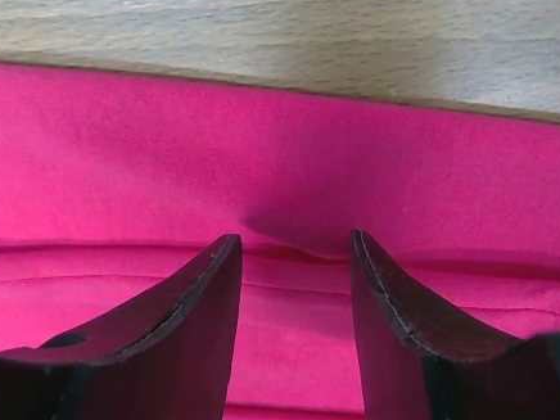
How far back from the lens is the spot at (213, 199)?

about 16.6 cm

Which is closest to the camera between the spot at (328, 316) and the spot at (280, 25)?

the spot at (280, 25)

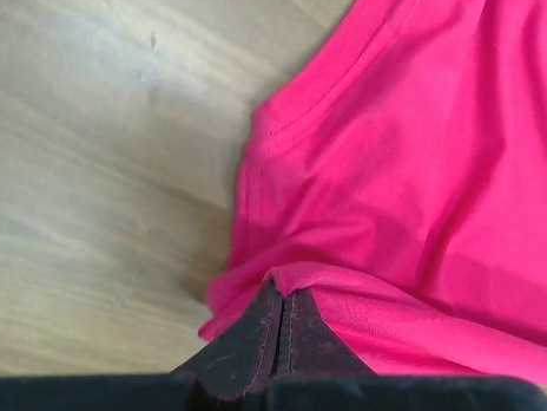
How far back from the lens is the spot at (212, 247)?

about 24.5 cm

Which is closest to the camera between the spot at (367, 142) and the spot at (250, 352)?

the spot at (250, 352)

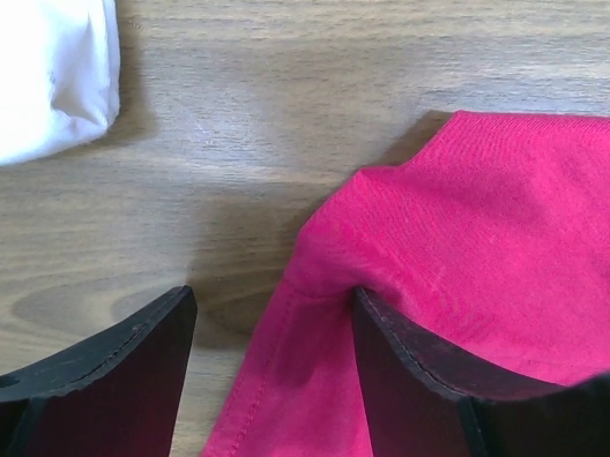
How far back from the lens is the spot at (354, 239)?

about 14.3 cm

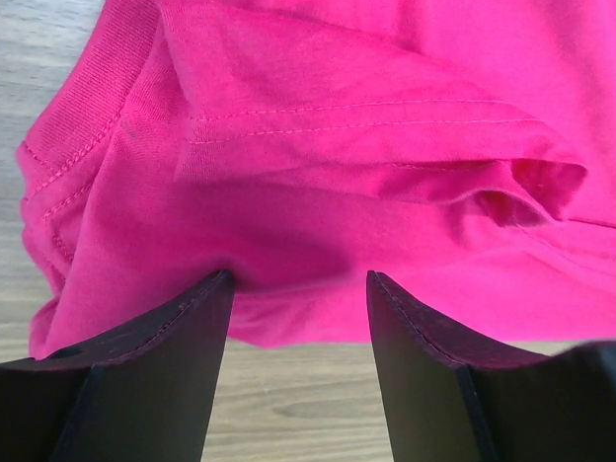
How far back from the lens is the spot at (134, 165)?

about 13.2 cm

